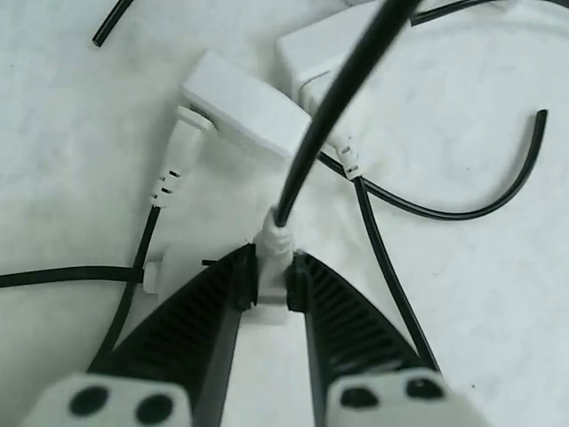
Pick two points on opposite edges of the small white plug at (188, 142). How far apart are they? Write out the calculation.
True span ~ 3.5 cm
Opposite edges: (173, 193), (197, 113)
Span in pixels = sqrt((197 - 173)**2 + (193 - 113)**2) = 84 px
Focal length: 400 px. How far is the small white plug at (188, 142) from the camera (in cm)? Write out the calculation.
Depth = focal length * true span / span in pixels = 400 * 3.5 / 84 = 16.7 cm
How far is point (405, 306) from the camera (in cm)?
16.6
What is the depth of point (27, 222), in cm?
17.3
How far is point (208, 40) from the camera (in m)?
0.19
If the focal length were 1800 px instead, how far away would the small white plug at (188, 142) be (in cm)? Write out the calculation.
Depth = focal length * true span / span in pixels = 1800 * 3.5 / 84 = 75.0 cm
